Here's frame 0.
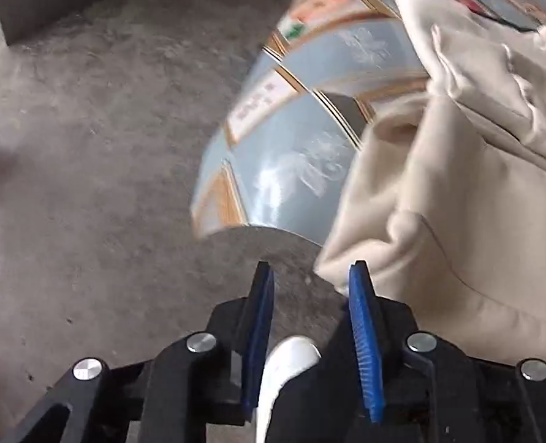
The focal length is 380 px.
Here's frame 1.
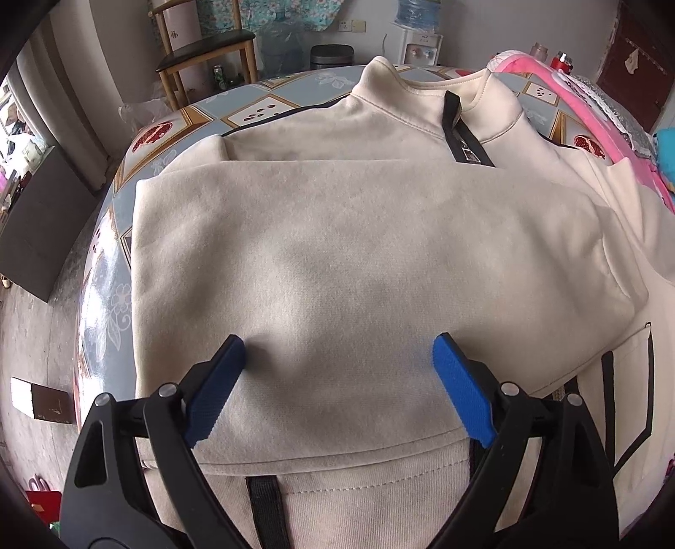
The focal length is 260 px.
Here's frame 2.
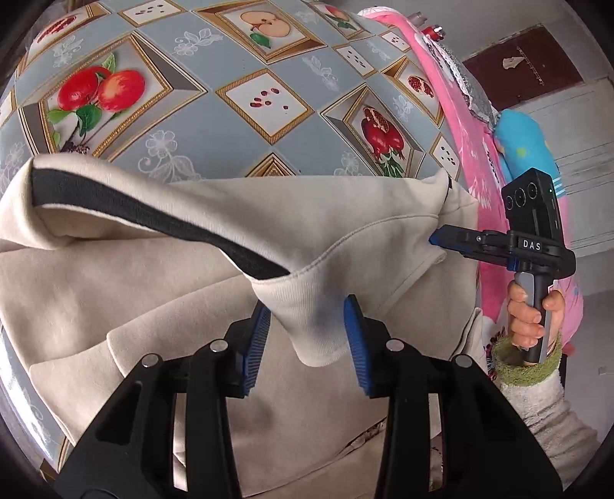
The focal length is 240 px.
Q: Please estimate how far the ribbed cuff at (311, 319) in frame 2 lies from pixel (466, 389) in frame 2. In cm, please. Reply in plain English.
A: 7.3 cm
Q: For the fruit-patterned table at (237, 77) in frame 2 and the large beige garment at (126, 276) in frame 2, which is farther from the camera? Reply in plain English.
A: It would be the fruit-patterned table.
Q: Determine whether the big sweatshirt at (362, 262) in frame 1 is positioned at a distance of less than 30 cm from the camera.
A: Yep
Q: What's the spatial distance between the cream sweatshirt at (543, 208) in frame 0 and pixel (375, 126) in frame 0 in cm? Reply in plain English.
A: Just about 11.7 cm.
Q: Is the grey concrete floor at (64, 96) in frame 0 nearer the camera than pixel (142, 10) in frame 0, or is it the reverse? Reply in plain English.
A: That's the grey concrete floor at (64, 96) in frame 0.
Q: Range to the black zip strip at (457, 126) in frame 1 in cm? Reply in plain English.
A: 19.7 cm or so.
